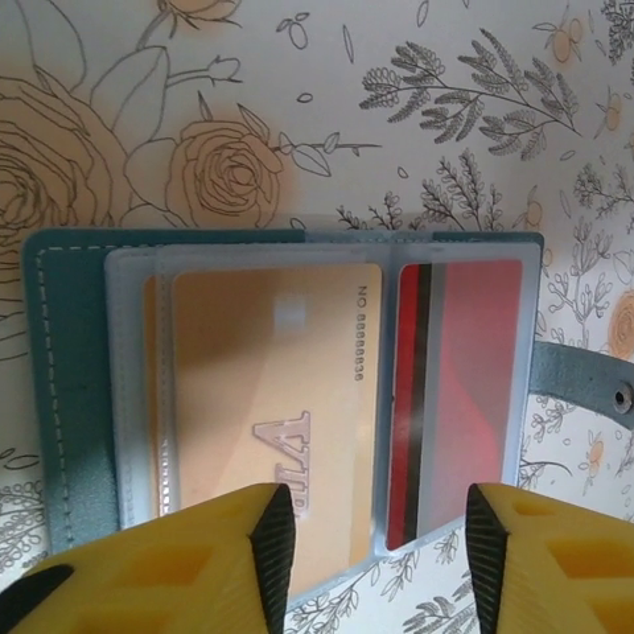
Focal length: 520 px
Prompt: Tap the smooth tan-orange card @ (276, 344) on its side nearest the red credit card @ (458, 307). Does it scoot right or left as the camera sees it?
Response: left

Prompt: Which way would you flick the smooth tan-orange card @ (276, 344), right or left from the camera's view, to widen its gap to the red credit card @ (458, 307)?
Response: left

